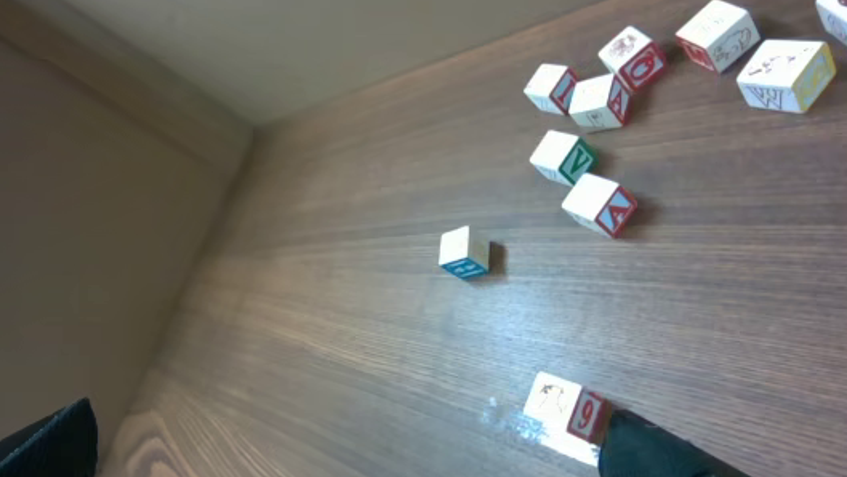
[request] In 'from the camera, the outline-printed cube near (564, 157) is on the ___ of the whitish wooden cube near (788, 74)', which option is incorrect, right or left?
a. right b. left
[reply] a.
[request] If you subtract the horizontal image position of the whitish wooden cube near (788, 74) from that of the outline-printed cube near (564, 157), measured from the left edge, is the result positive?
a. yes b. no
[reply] b.
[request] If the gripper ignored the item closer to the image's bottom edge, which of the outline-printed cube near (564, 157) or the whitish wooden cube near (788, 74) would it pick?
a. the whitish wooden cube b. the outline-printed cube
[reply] a.
